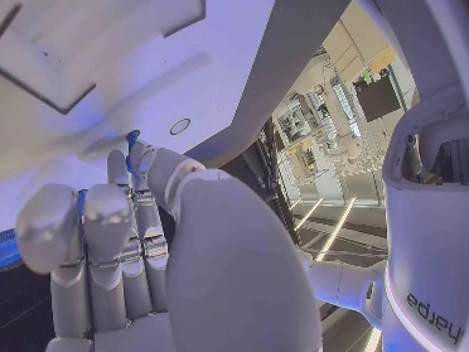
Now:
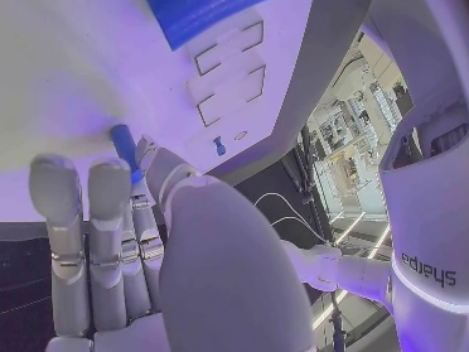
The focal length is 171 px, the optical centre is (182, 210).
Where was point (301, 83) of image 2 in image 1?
[281, 46]
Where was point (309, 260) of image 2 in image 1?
hidden
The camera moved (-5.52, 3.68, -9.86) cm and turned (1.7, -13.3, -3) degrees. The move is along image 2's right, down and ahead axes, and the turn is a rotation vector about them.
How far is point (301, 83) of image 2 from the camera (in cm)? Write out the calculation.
Same point in image 1: (281, 46)
Lens distortion: too large to triangulate
Depth by eye ≈ 19.6 cm
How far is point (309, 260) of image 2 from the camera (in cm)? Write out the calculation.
Same point in image 1: hidden, so can't triangulate
Depth by eye ≈ 40.0 cm
